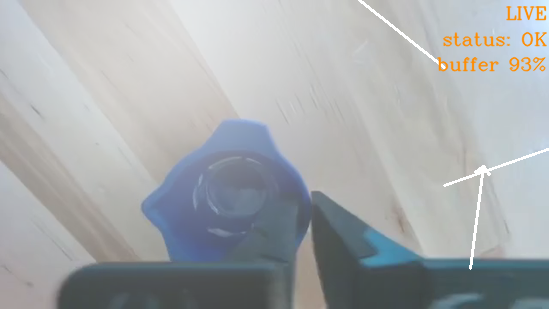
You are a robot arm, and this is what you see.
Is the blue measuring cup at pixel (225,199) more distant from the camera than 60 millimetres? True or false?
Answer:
true
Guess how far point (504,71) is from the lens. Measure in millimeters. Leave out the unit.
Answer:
119
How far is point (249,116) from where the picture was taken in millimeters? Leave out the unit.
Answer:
113
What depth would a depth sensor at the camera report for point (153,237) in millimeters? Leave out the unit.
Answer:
123
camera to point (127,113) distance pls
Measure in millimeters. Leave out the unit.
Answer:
107
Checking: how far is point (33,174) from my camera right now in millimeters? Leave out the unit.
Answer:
110
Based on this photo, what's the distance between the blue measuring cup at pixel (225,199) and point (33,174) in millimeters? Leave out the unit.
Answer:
77
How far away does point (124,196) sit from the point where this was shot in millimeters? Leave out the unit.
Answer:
116
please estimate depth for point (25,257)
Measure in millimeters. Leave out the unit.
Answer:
119
